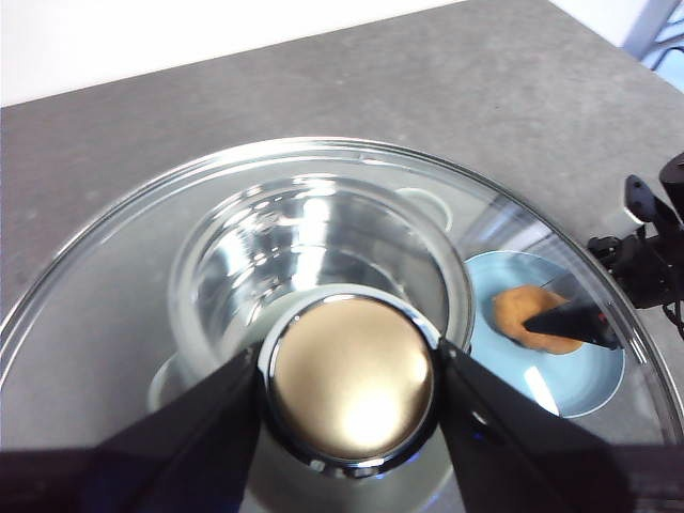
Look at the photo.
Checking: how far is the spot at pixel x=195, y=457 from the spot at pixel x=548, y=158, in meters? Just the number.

0.739

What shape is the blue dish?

Round

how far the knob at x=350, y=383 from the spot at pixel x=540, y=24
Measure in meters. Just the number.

1.062

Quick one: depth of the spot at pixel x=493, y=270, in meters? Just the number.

0.577

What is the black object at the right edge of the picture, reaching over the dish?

A robot gripper

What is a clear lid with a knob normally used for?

It is used to cover a cooking pot or pan while still letting you see inside.

